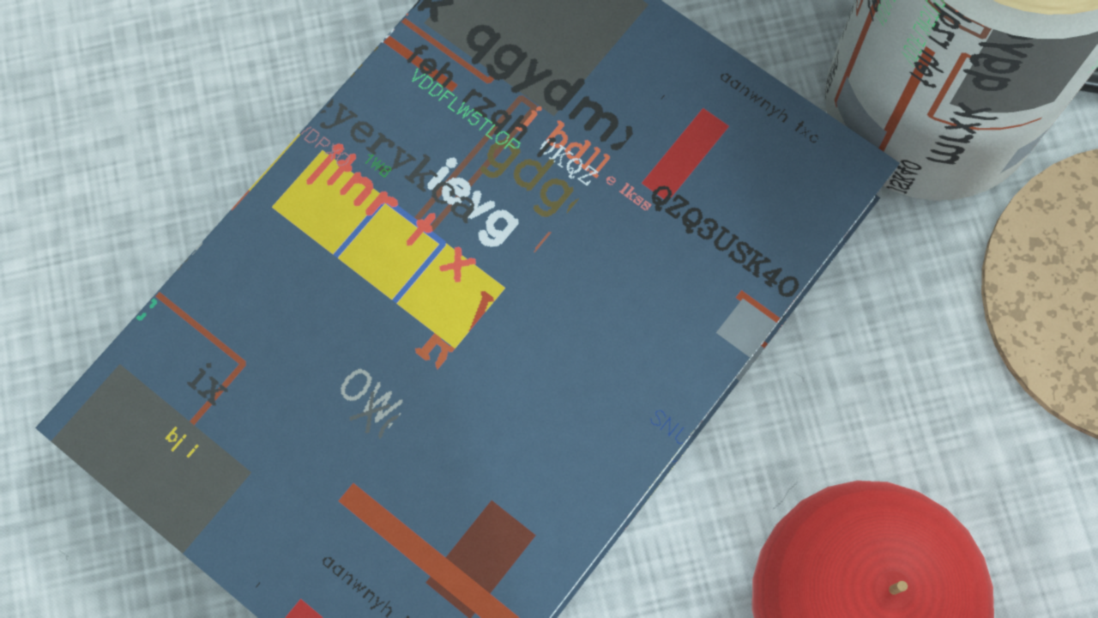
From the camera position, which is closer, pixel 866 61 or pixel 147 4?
pixel 866 61

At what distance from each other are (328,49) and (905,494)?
239 millimetres

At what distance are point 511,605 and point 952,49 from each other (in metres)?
0.190

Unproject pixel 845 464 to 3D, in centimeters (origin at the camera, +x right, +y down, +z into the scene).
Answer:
(9.1, 4.8, 42.7)

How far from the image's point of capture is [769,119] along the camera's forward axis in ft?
1.401

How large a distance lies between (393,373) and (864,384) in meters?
0.146

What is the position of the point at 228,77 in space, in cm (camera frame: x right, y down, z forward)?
(-10.8, -7.8, 47.0)

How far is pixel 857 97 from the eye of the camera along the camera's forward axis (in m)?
0.418

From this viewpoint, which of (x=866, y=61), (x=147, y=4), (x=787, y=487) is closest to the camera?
(x=866, y=61)

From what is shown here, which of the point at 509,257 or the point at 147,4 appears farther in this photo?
the point at 147,4

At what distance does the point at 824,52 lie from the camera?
46.6cm

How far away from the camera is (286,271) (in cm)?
41.8

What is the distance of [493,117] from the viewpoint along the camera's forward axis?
1.410ft

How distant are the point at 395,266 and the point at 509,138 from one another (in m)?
0.053

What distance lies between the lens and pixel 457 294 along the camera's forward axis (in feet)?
1.358

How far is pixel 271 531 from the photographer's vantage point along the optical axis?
39.6 cm

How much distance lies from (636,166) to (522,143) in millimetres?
36

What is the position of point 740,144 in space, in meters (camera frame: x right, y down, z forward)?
(0.059, -0.050, 0.425)

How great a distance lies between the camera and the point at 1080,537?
16.49 inches

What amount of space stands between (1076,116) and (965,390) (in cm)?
10.2

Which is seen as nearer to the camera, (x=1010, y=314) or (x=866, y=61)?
(x=866, y=61)

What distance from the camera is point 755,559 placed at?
0.420 m

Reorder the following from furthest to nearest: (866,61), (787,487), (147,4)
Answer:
(147,4), (787,487), (866,61)
